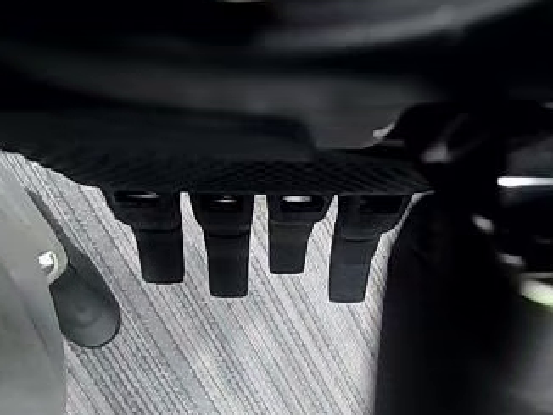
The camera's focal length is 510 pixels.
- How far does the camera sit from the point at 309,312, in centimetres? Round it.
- 63 centimetres
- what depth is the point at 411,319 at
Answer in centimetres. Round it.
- 9 centimetres
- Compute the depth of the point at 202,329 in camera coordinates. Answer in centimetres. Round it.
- 59 centimetres
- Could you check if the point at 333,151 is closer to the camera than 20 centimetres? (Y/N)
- Y
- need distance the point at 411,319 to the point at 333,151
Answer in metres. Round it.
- 0.04 metres
